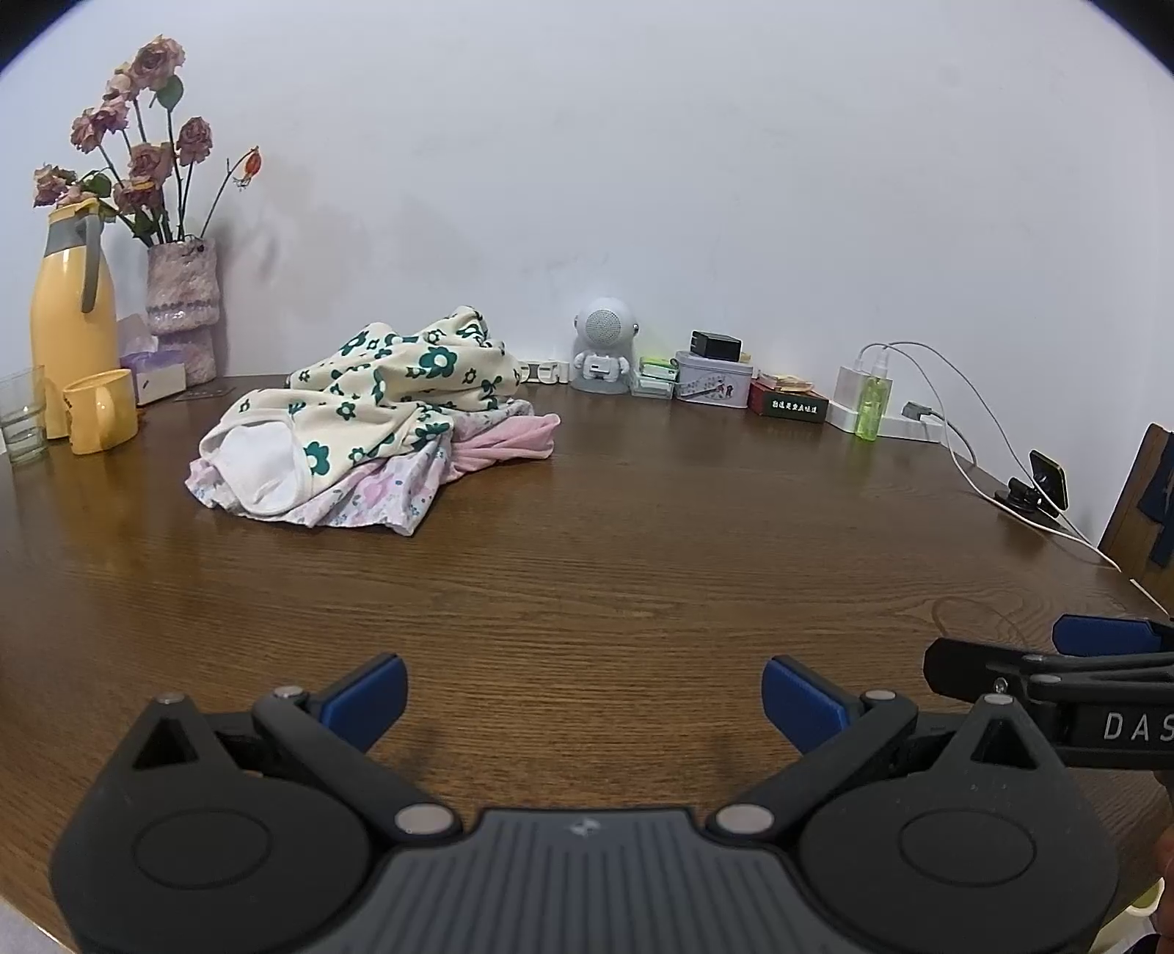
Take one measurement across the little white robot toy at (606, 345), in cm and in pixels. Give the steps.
True span ≈ 7.7 cm
Endpoints: (576, 343), (631, 347)
Span in pixels = √((631 − 576)² + (347 − 343)²) = 55 px
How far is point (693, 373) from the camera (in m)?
0.72
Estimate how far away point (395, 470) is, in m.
0.36
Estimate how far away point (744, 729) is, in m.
0.21
